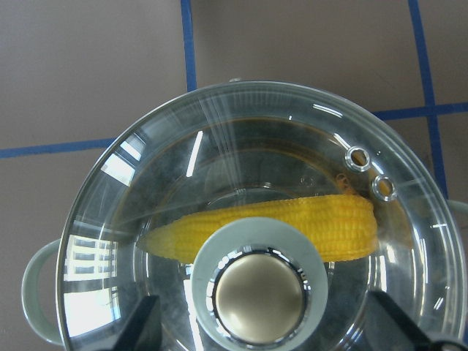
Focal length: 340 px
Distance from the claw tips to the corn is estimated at 10.1 cm.
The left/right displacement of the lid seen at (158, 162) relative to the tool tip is 6.6 cm left.
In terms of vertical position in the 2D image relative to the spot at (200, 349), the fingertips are further up.
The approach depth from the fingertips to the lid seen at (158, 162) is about 8.1 cm.
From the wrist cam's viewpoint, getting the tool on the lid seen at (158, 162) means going up.
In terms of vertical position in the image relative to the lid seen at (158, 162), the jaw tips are further down.
